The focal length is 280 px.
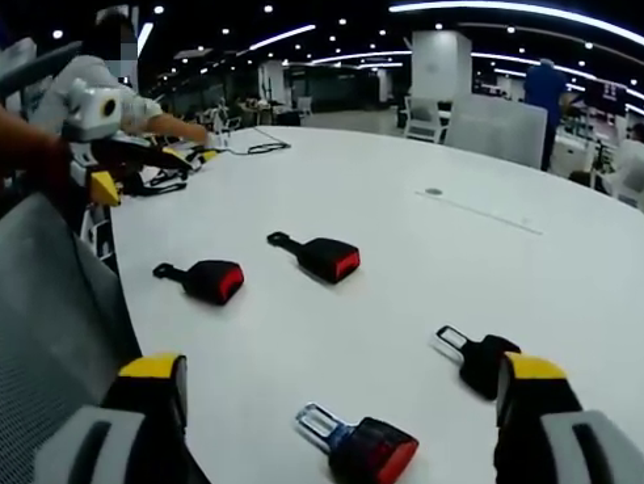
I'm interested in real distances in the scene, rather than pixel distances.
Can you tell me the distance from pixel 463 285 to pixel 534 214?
363 mm

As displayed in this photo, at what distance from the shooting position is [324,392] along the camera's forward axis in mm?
205

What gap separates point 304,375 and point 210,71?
268.78 inches

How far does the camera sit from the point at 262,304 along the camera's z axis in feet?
0.993

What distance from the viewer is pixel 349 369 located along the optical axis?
22.5 cm

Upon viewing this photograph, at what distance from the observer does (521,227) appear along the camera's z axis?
434 mm

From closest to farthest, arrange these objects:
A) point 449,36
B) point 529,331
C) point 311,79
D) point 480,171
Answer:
point 529,331
point 480,171
point 449,36
point 311,79

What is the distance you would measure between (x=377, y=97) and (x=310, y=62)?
1.776m

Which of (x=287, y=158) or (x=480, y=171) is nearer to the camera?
(x=480, y=171)

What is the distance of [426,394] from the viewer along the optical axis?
19.3cm

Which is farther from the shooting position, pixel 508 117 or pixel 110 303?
pixel 508 117

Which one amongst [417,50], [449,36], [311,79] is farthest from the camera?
[311,79]

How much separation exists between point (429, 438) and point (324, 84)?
6539 millimetres

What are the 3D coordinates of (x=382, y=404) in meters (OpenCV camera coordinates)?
(0.048, 0.131, 0.190)

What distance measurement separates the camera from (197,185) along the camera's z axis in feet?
2.355

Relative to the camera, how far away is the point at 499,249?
373mm

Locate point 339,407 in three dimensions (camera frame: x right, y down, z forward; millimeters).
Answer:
(13, 132, 192)

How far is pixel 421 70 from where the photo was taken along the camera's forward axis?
410.4cm

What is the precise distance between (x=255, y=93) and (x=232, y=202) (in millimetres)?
6043

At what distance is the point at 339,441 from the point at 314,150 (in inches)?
38.83

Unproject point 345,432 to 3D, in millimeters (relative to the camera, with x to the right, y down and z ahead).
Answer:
(16, 134, 160)

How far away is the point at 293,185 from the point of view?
0.657 metres

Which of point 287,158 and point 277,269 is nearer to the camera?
point 277,269
